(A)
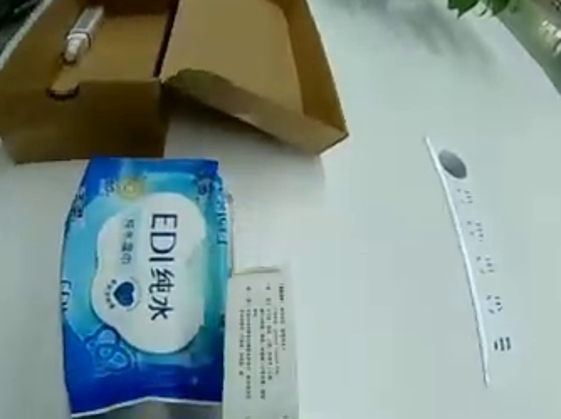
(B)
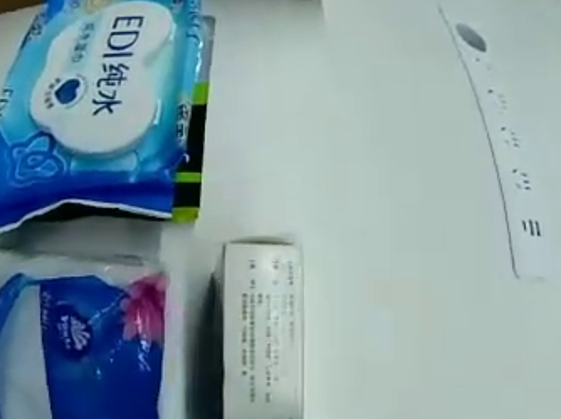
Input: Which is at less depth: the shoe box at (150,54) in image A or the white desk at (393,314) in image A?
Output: The white desk is nearer the lens.
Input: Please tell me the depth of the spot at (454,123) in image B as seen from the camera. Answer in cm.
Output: About 25.2 centimeters from the camera.
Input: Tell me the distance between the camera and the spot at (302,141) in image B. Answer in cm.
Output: The depth is 21.2 centimeters.
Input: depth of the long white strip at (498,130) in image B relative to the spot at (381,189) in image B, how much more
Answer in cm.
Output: Just about 5.5 centimeters.
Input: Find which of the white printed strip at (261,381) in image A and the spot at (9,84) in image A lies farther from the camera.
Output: The spot at (9,84) in image A is the farther one.
